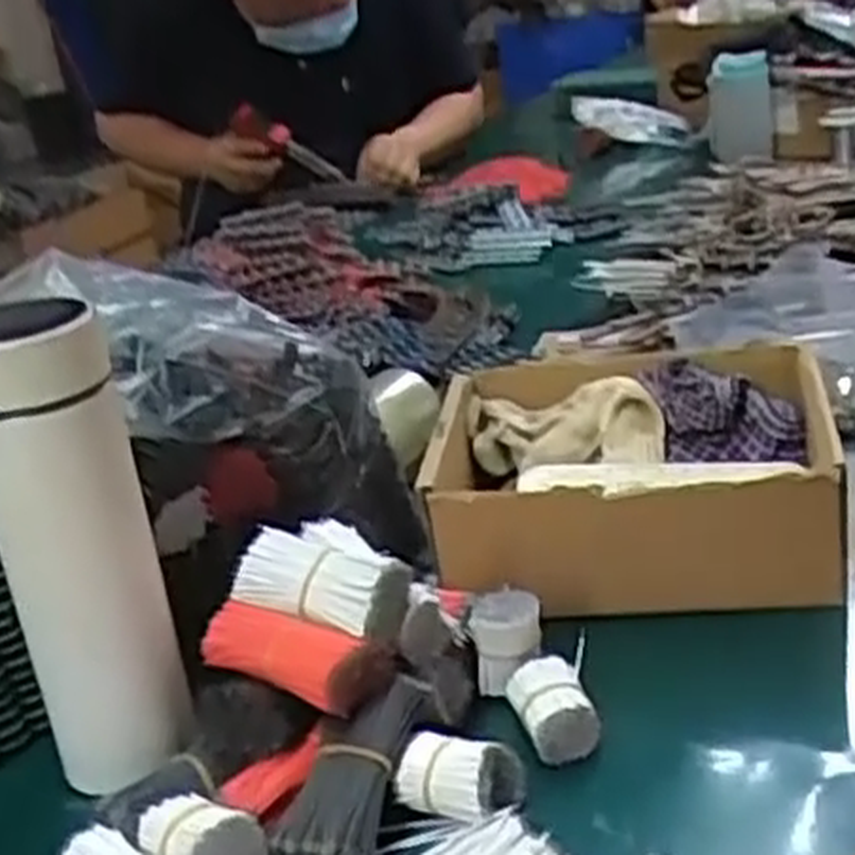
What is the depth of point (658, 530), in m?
0.654
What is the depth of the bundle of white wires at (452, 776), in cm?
52.0
